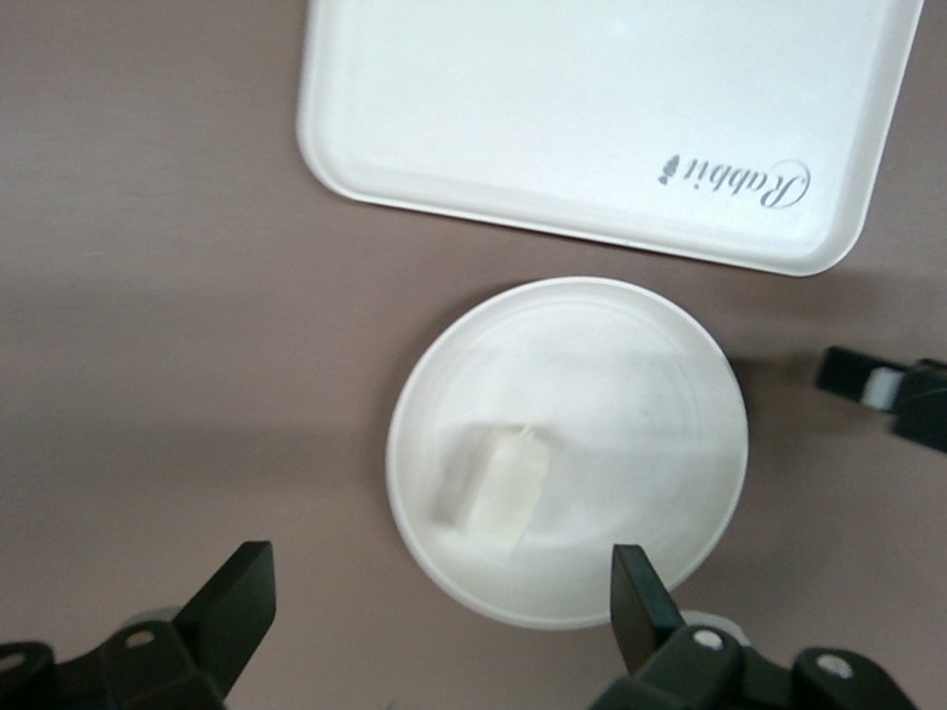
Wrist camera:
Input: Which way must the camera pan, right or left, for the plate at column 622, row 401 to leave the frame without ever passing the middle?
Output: Left
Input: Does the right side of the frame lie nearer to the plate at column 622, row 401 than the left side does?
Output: Yes
